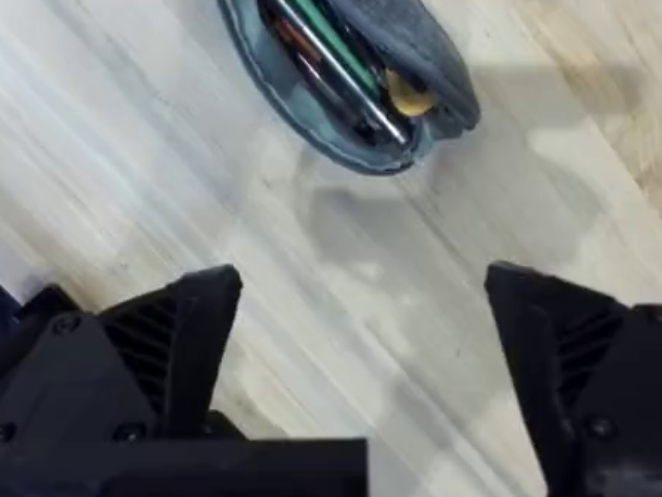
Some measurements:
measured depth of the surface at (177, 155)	0.42 m
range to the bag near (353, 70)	0.35 m
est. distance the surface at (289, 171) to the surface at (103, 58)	0.16 m
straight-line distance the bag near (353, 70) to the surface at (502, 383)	0.27 m
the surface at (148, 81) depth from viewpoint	0.40 m
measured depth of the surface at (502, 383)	0.44 m
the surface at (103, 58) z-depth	0.40 m
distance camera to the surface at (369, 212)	0.41 m
